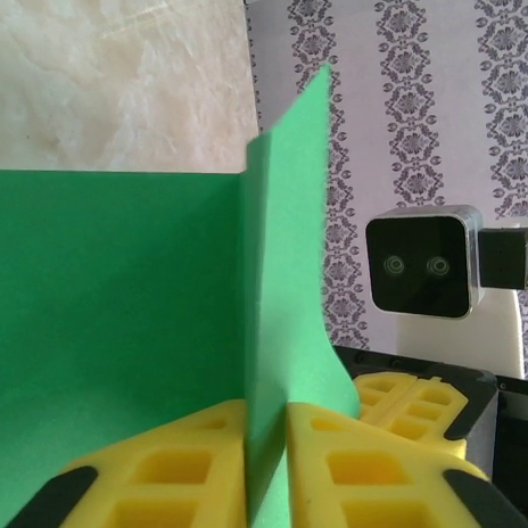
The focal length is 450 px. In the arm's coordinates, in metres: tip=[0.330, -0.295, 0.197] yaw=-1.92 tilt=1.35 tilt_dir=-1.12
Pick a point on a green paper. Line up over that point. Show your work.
Green paper: at (293, 363)
Where the gripper would land: left of the image
Offset right in the image ≈ -0.009 m (as if seen from straight overhead; perspective puts the point's pixel right of the landing spot)
Offset up in the image ≈ 0.011 m
Image right, in the arm's axes = (cos(yaw), sin(yaw)) = (cos(-1.92), sin(-1.92)) = (-0.342, -0.940)
Image up, in the arm's axes = (-sin(yaw), cos(yaw)) = (0.940, -0.342)
Move = offset right × image right + offset up × image up = -0.009 × (-0.342, -0.940) + 0.011 × (0.940, -0.342) = (0.013, 0.005) m
New position = tip + move = (0.330, -0.295) + (0.013, 0.005) = (0.343, -0.290) m
Length of the move = √(0.013² + 0.005²) = 0.014 m
Lined up before the move (within 0.02 m)? 0.014 < 0.02, so yes
